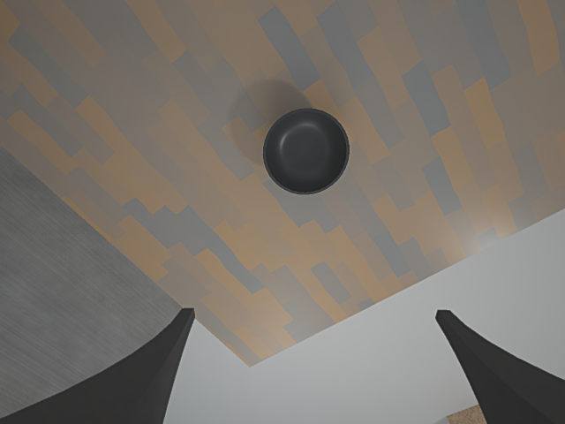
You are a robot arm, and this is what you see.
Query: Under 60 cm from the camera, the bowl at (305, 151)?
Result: Yep.
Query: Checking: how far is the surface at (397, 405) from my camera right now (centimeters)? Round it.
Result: 167 cm.
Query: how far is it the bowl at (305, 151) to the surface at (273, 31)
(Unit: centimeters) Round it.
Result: 12 cm.
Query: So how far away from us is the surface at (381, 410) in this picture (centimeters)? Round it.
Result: 169 cm.
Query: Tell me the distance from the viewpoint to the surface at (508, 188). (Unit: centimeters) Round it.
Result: 34 cm.
